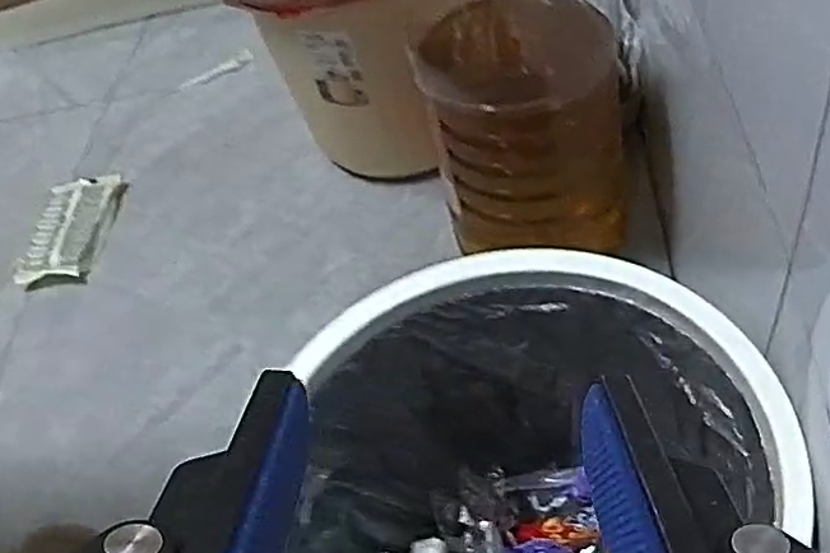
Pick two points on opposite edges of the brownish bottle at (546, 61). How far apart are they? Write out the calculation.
Real size: about 14.5 cm
Endpoints: (414, 70), (618, 57)
Size in the image = sqrt((618 - 414)^2 + (70 - 57)^2) = 204 px
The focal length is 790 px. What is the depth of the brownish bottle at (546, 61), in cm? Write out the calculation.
Distance from the camera = focal length * real size / size in the image = 790 * 14.5 / 204 = 56.2 cm
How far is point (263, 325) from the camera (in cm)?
70.7
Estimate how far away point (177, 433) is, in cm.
64.2
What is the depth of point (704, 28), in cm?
41.7
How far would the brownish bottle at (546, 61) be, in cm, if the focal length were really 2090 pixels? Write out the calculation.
Distance from the camera = focal length * real size / size in the image = 2090 * 14.5 / 204 = 148.6 cm
